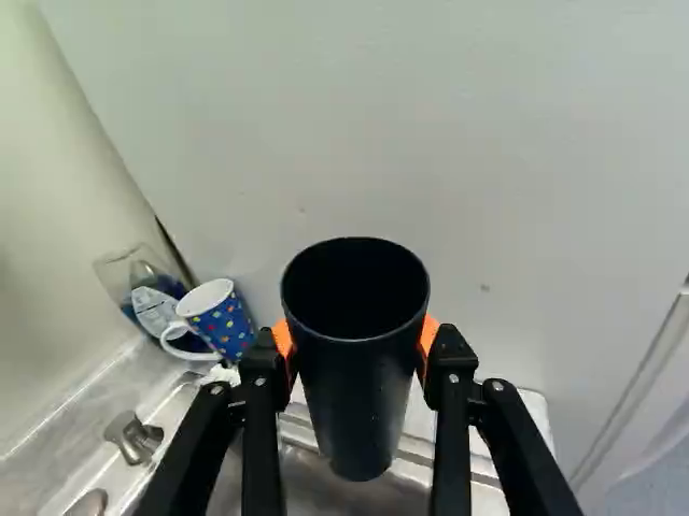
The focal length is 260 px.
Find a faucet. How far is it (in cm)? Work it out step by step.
Position in the image: (137, 440)
Opposite edges: (115, 417), (152, 453)
Apparent size = sqrt((152 - 115)^2 + (453 - 417)^2) = 52 px
Actual size: about 7.2 cm
Depth = focal length * actual size / apparent size = 260 * 7.2 / 52 = 36.0 cm
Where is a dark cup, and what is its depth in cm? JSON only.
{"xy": [355, 292], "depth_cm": 18.1}
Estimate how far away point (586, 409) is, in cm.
30.9
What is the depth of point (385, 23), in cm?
18.3
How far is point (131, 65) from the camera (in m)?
0.276
